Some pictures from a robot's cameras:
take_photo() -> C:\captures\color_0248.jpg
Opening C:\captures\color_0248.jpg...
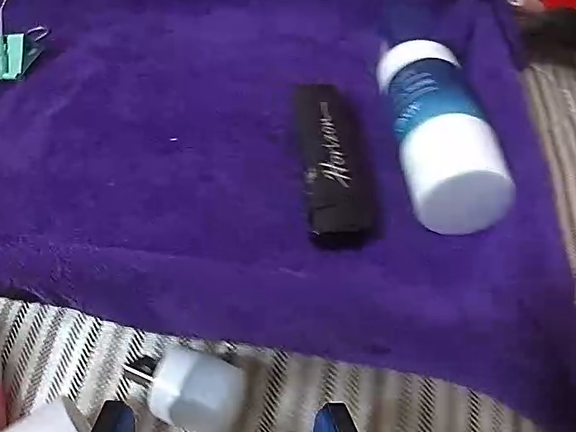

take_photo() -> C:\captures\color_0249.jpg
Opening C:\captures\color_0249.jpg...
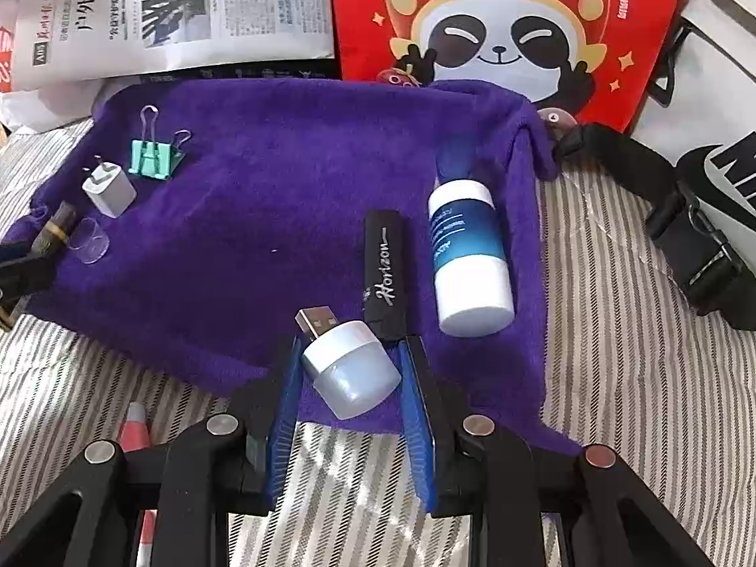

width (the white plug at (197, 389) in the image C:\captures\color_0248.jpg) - 2.1 centimeters
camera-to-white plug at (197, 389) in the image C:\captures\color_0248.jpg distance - 13.5 centimeters
